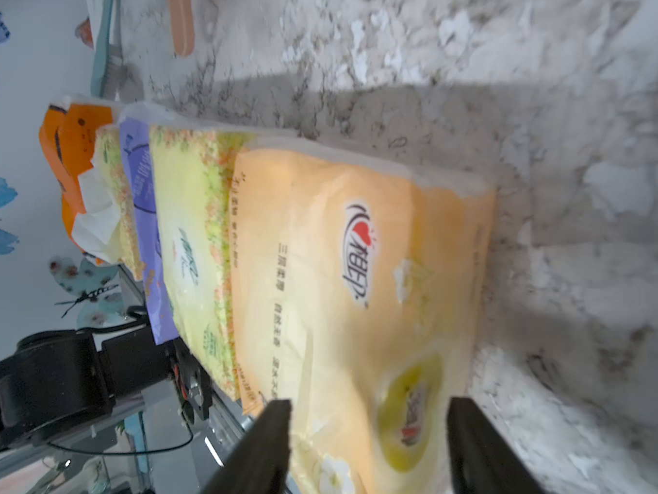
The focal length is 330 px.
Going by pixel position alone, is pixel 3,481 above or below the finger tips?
below
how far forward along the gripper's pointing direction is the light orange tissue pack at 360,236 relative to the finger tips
1.5 cm
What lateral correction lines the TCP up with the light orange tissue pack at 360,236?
0.1 cm to the left
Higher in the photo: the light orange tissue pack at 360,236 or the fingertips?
the light orange tissue pack at 360,236
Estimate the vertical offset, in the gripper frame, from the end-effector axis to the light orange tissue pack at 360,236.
4.9 cm up
